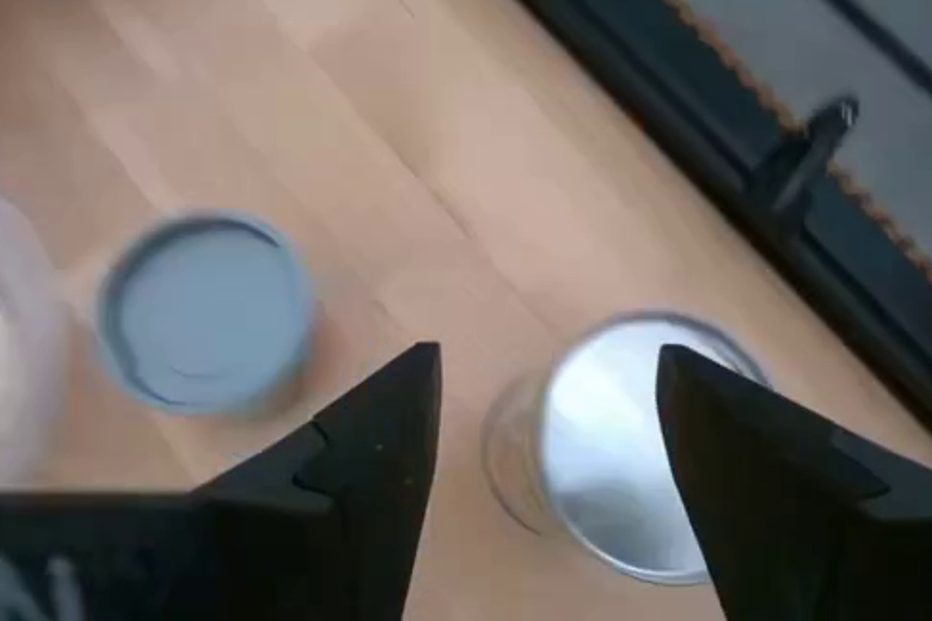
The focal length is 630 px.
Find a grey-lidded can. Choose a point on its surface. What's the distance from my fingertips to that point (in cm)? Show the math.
Where the fingertips would meet: pixel (552, 381), depth ≈ 10.9 cm
Grey-lidded can: pixel (573, 442), depth ≈ 15.3 cm
Forward = object depth − fingertip depth = 15.3 − 10.9 = 4.4 cm
Right of the fingertips ≈ 1.0 cm
Down from the fingertips ≈ 2.3 cm
Total distance = √(forward² + right² + down²) = √(4.4² + 1.0² + 2.3²) = 5.1 cm
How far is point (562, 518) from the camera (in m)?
0.147
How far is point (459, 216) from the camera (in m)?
0.270
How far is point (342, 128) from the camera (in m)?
0.274
